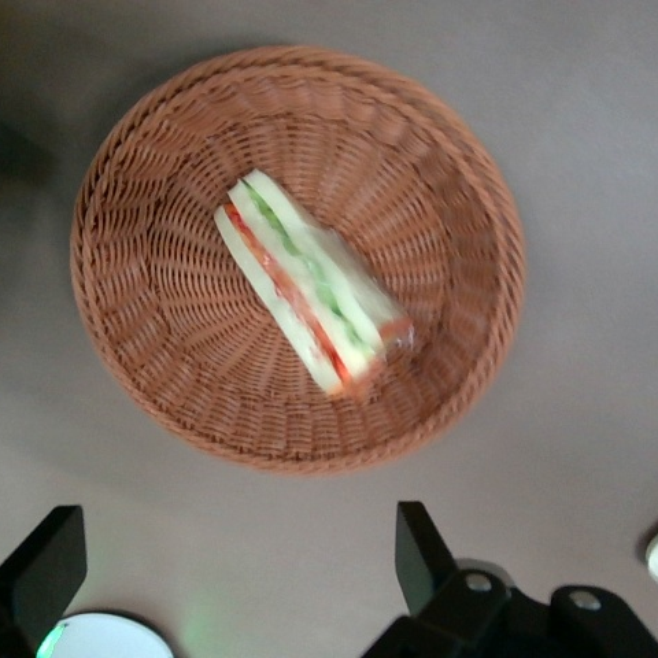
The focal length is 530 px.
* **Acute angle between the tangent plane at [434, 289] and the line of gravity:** 87°
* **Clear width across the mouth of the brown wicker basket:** 0.272m
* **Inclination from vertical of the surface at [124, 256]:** 27°
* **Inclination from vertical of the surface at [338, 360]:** 59°
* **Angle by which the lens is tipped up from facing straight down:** 26°
